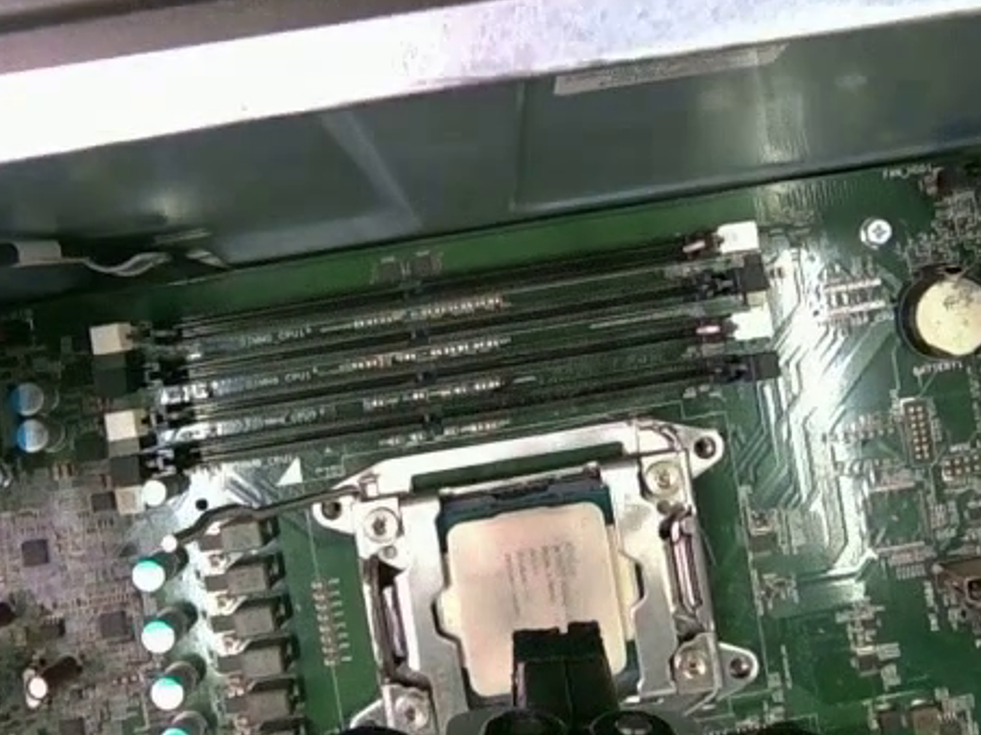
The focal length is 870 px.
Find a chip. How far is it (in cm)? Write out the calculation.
Position in the image: (540, 568)
Endpoints: (443, 616), (622, 580)
Size in pixels = sqrt((622 - 443)^2 + (616 - 580)^2) = 183 px
Actual size: about 4.4 cm
Depth = focal length * actual size / size in pixels = 870 * 4.4 / 183 = 20.9 cm
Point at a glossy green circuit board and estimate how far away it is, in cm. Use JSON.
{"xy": [884, 462], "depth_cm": 21.8}
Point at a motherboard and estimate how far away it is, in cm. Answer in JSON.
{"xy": [244, 514], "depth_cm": 21.3}
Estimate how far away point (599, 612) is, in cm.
20.7
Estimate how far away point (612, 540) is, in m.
0.21
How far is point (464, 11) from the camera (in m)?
0.07
